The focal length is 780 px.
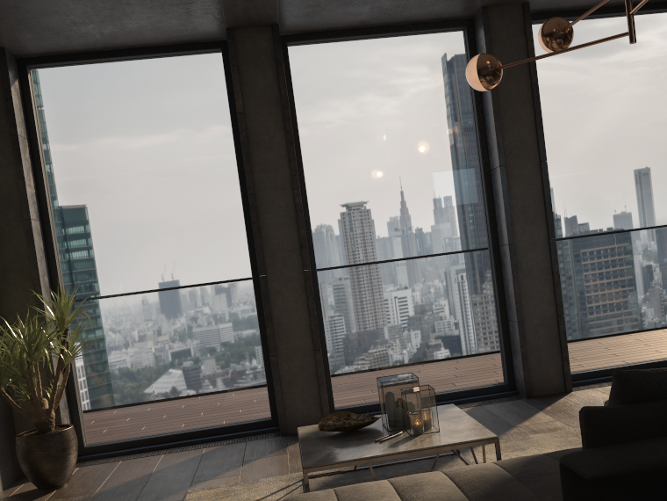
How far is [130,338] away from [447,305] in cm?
247

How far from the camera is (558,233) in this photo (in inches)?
246

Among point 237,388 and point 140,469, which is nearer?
point 140,469

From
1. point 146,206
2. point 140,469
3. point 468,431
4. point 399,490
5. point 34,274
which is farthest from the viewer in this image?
point 146,206

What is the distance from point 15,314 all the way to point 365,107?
301 cm

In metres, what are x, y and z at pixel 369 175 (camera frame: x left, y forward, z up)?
(-0.28, 6.15, 0.59)

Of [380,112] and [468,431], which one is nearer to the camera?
[468,431]

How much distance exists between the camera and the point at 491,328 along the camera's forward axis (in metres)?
6.18

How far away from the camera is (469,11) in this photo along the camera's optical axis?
6.04 metres

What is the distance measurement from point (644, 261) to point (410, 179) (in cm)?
207

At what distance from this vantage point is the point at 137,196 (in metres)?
6.01

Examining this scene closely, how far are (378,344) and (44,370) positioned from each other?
2.48 metres

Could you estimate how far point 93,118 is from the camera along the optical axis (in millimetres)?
5999

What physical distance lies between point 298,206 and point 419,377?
5.47 ft

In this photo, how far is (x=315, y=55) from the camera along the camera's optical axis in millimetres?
6139

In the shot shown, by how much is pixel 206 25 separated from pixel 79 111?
1.18 meters

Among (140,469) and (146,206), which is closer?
(140,469)

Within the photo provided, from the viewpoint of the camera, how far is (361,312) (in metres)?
6.11

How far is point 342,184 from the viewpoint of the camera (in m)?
6.13

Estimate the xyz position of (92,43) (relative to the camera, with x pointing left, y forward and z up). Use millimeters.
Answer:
(1722, 5803, 1474)

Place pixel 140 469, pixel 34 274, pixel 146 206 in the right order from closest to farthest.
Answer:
pixel 140 469, pixel 34 274, pixel 146 206

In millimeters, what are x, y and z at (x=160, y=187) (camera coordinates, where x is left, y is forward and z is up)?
(1310, 6021, 469)

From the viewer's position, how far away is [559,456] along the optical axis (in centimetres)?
290
